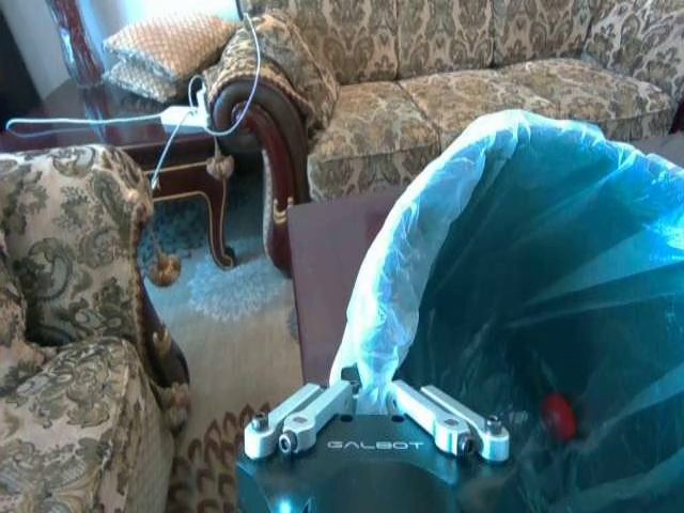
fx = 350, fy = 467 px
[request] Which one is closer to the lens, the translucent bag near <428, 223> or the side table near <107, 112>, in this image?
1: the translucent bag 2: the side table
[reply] 1: the translucent bag
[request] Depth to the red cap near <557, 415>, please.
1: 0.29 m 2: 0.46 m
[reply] 1: 0.29 m
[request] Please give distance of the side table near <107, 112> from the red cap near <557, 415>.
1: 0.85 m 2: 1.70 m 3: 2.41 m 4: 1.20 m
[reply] 2: 1.70 m
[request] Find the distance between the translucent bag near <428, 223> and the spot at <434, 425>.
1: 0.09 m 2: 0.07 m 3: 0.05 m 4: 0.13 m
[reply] 1: 0.09 m
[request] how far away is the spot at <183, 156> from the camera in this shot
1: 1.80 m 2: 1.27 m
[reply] 2: 1.27 m
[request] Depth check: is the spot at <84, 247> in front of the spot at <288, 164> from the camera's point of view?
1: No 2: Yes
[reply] 2: Yes
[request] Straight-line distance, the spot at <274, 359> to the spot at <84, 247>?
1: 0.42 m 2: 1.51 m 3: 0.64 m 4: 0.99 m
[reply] 3: 0.64 m
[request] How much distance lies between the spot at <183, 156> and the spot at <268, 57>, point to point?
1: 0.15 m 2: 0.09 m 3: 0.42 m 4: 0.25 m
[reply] 3: 0.42 m
